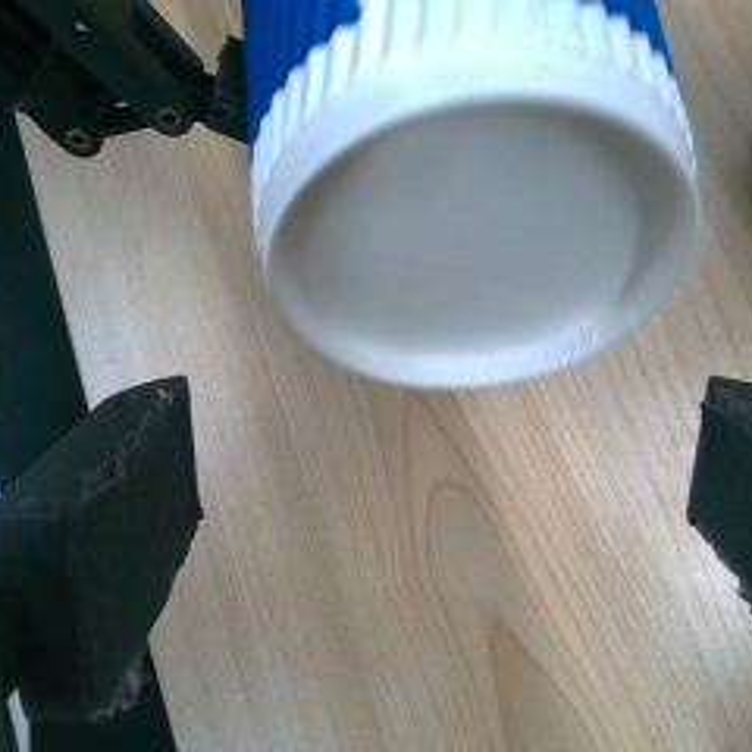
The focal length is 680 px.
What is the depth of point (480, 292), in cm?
10.1
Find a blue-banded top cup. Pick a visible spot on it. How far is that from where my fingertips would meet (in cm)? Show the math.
Where the fingertips would meet: at (437, 428), depth: about 11.2 cm
Blue-banded top cup: at (474, 195), depth: about 8.7 cm
Ahead = object depth - fingertip depth = 8.7 - 11.2 = -2.5 cm
Right of the fingertips: about 0.3 cm
Down from the fingertips: about -3.1 cm
Distance = sqrt(ahead^2 + right^2 + down^2) = sqrt((-2.5)^2 + 0.3^2 + (-3.1)^2) = 4.0 cm
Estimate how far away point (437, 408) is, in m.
0.208
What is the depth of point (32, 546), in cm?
6.3
